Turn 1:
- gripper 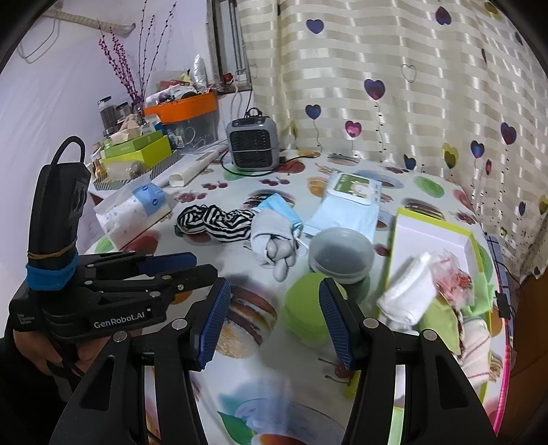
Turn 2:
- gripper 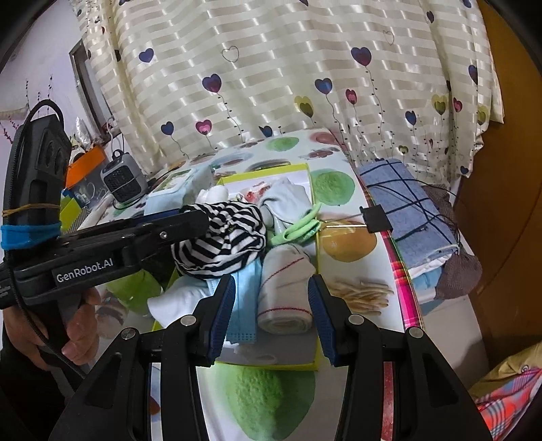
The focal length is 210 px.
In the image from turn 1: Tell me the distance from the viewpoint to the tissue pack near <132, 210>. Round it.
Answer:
32 cm
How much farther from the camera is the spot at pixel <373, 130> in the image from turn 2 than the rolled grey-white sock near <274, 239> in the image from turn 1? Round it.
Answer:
31 cm
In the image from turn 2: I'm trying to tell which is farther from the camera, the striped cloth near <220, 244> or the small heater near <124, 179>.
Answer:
the small heater
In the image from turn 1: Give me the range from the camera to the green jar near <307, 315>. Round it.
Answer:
16 cm
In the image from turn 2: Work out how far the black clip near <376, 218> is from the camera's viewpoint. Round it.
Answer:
24 cm
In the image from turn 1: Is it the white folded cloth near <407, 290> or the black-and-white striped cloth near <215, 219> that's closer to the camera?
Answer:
the white folded cloth
